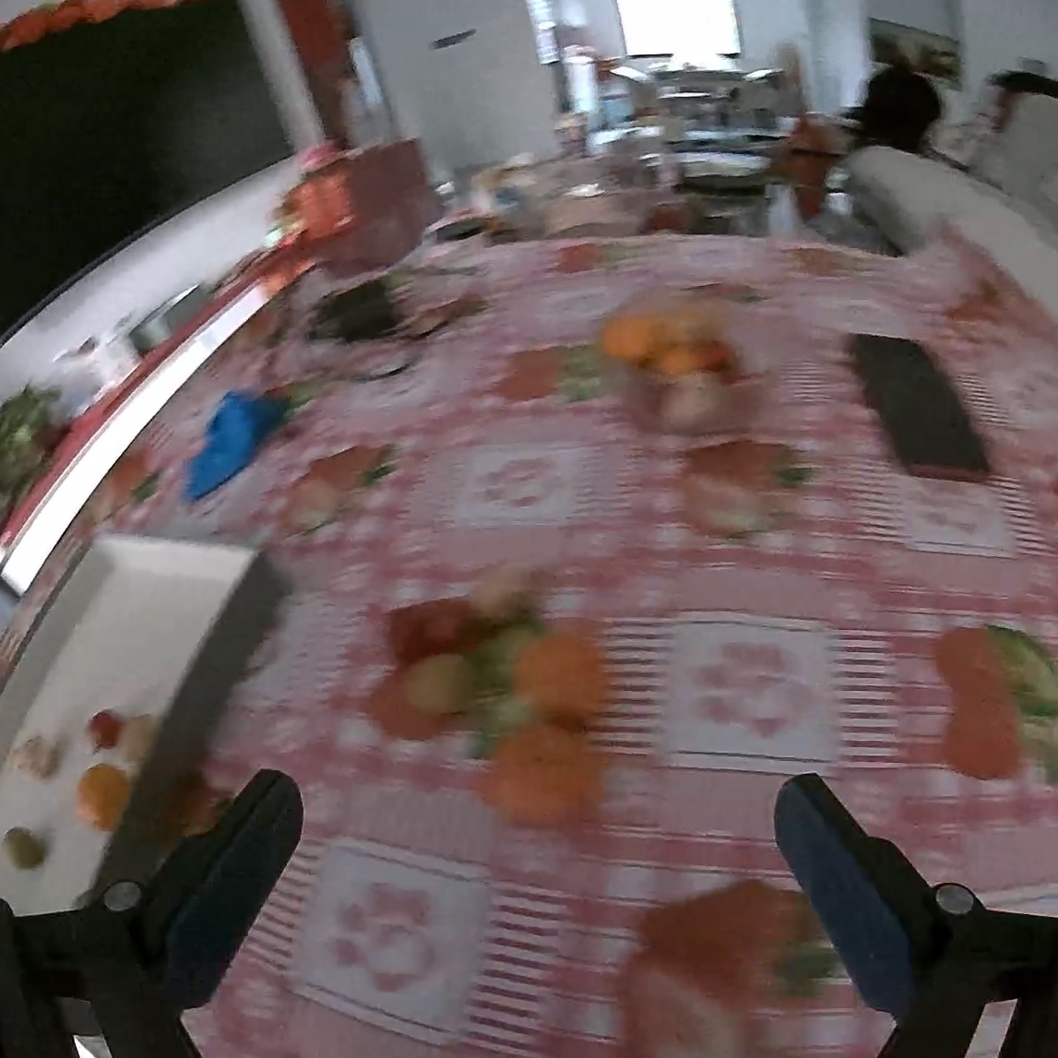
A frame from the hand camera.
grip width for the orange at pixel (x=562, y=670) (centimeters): 3.5
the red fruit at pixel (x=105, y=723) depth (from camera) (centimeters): 24.6
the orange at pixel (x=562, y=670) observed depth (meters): 0.209
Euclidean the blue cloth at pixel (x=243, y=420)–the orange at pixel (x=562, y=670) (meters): 0.352
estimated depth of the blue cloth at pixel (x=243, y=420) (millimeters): 395
